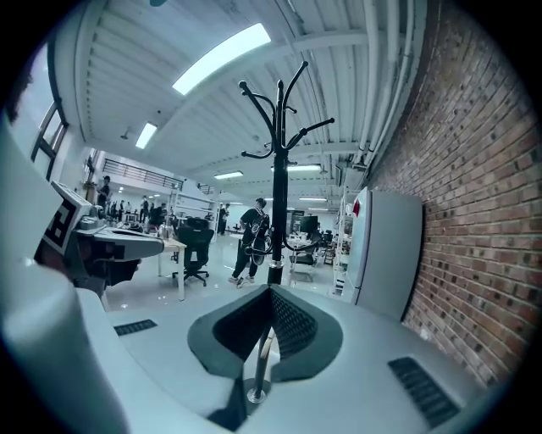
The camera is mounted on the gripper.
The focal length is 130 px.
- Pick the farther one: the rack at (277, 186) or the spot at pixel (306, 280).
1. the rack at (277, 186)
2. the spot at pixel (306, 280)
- 2. the spot at pixel (306, 280)
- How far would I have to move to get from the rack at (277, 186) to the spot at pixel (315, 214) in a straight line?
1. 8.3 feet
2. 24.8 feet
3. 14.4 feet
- 3. 14.4 feet
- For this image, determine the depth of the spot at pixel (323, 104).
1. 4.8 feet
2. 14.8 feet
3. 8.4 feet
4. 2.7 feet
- 1. 4.8 feet
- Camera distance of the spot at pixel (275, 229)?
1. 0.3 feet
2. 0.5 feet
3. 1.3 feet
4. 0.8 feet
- 3. 1.3 feet
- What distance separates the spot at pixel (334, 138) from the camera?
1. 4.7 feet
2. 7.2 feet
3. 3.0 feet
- 2. 7.2 feet
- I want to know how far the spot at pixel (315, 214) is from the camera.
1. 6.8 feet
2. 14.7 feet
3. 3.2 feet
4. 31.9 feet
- 2. 14.7 feet
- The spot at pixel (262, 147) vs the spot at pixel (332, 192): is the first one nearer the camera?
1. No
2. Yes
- 2. Yes
